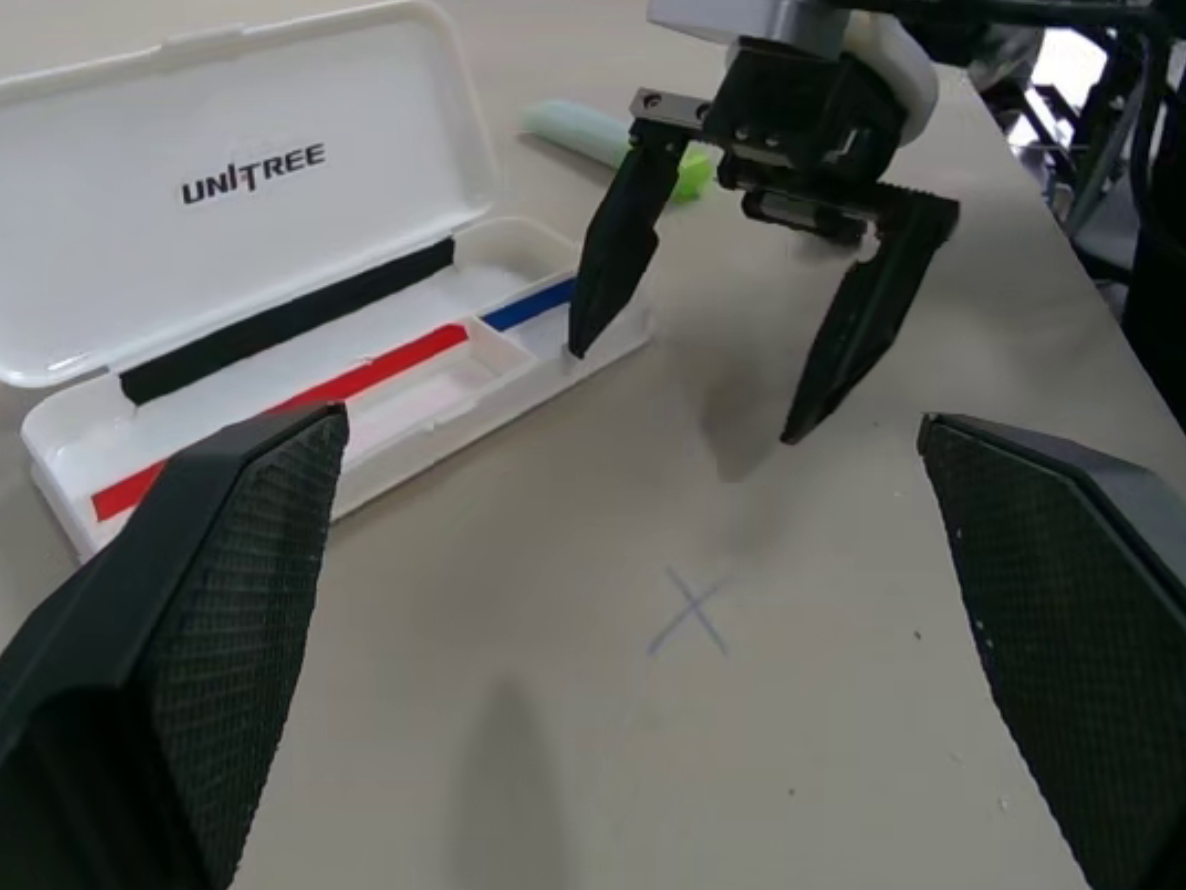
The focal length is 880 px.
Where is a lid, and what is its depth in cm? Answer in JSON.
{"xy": [111, 211], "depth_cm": 24.8}
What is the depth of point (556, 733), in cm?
18.0
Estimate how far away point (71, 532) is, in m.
0.218
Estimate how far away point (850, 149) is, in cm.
23.4
